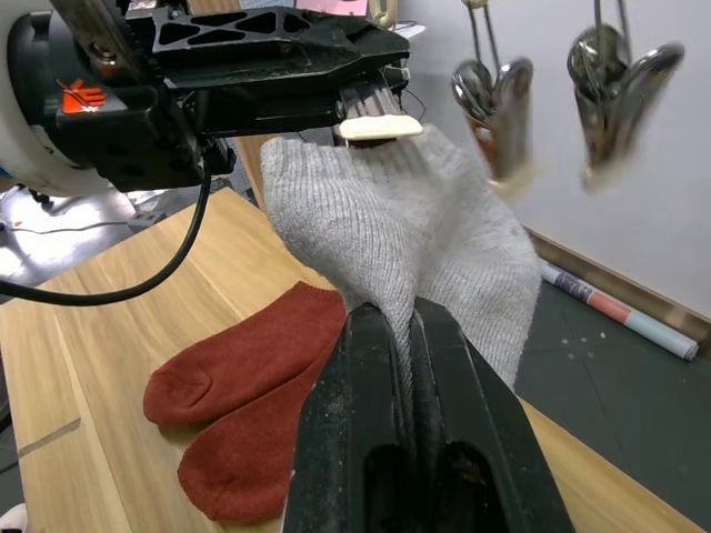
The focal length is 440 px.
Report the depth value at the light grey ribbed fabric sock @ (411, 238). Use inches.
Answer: Its depth is about 4.2 inches.
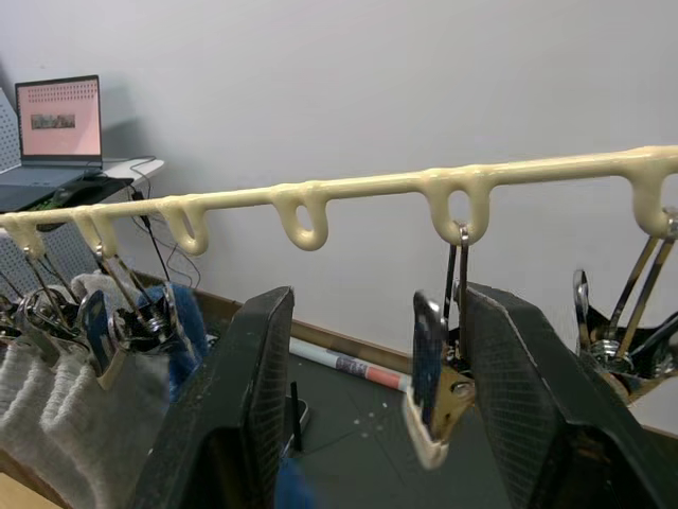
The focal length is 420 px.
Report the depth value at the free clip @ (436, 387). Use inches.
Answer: Its depth is about 4.2 inches.
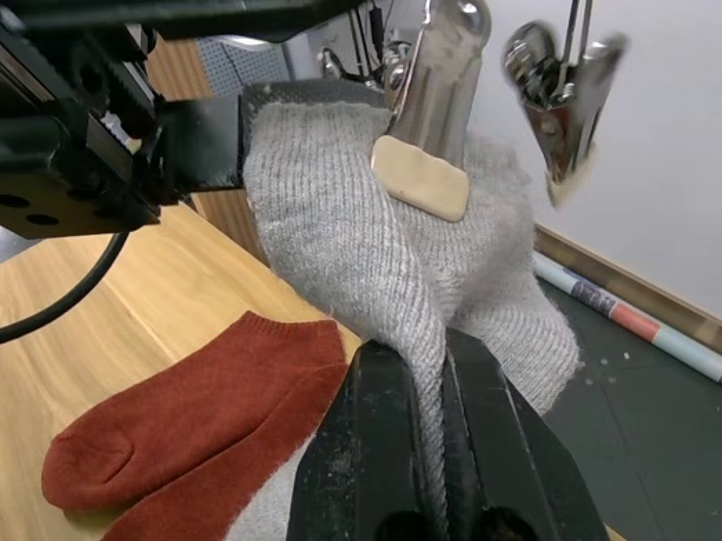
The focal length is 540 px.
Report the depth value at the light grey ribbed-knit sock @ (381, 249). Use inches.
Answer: Its depth is about 3.5 inches.
